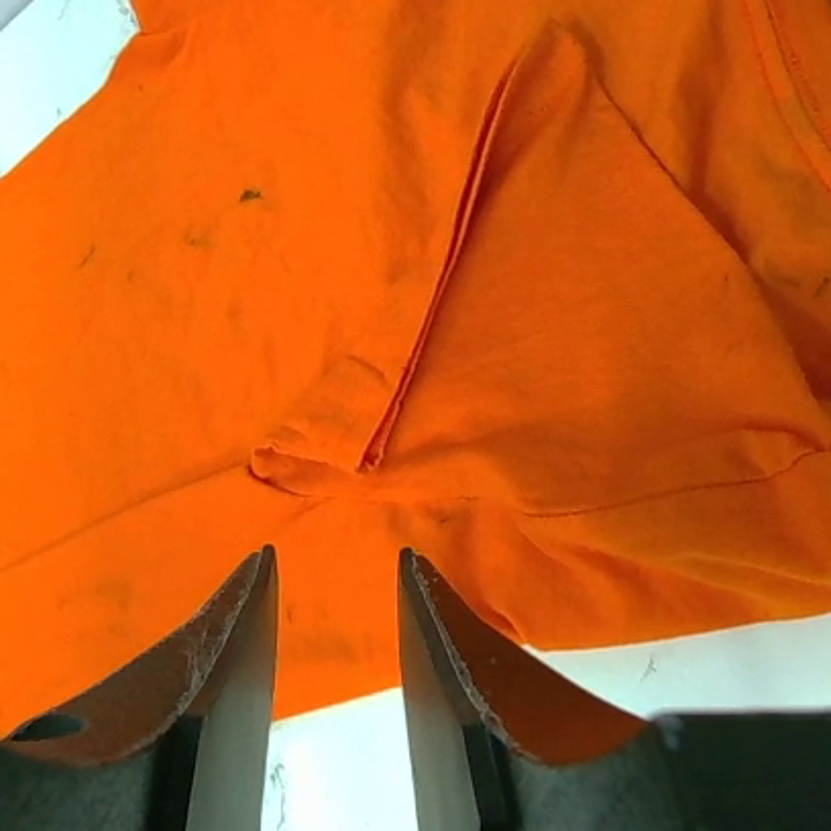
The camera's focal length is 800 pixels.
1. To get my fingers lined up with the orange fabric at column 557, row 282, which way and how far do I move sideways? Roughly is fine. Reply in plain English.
The side-to-side move that centers the gripper on the orange fabric at column 557, row 282 is 70 millimeters right.
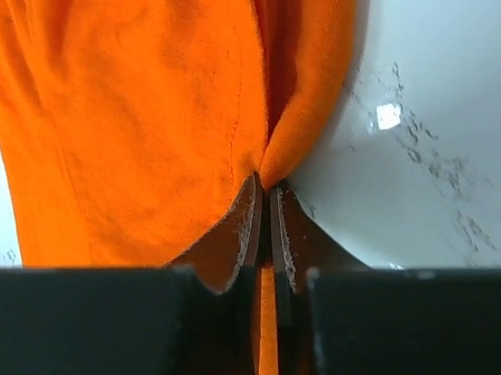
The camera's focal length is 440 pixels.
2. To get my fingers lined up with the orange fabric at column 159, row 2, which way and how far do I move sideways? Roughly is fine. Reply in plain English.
The side-to-side move that centers the gripper on the orange fabric at column 159, row 2 is 37 millimeters left.
